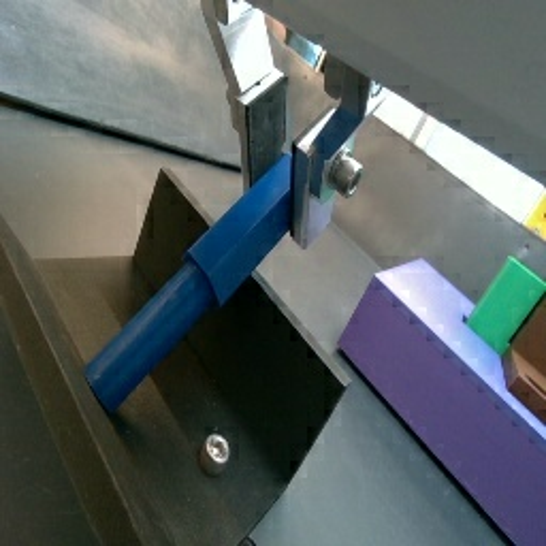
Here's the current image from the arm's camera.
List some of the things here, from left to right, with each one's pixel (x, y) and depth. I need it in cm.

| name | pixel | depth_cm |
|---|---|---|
| purple block | [408, 335] | 22.5 |
| green block | [515, 293] | 27.2 |
| brown block | [525, 361] | 25.6 |
| yellow object | [536, 220] | 47.2 |

